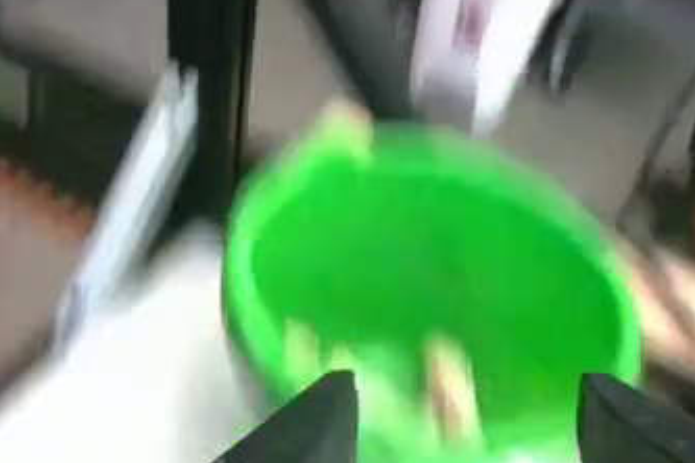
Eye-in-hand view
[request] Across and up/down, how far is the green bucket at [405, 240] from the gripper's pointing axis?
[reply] 0.3 in to the left, 1.5 in down
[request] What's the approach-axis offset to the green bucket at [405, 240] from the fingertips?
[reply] around 8.3 in
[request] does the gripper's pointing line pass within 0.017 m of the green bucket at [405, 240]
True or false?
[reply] false
